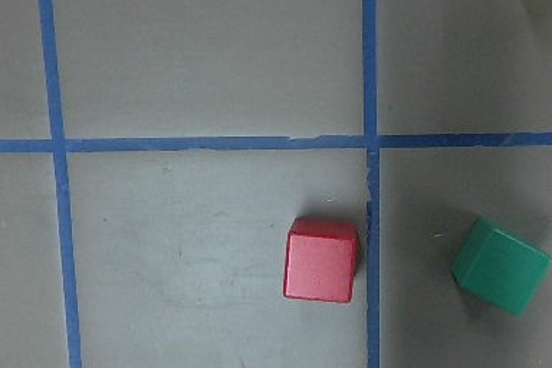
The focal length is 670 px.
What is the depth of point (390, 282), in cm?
52.9
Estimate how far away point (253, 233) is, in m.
0.522
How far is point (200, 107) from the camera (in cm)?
50.5
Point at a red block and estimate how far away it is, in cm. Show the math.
Location: (322, 247)
Endpoints: (287, 257), (355, 264)
Size in pixels = √((355 - 287)² + (264 - 257)²) = 68 px
Physical size ≈ 4.9 cm
Depth = focal length · physical size / size in pixels = 670 · 4.9 / 68 = 48.3 cm
